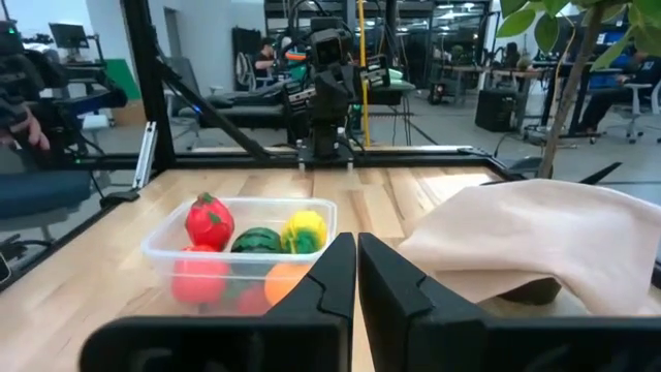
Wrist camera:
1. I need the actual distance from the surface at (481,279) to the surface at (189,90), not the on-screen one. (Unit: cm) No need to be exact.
64
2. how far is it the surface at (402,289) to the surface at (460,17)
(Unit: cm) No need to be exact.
536
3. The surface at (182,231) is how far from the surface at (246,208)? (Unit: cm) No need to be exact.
7
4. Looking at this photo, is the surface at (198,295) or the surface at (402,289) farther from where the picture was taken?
surface at (198,295)
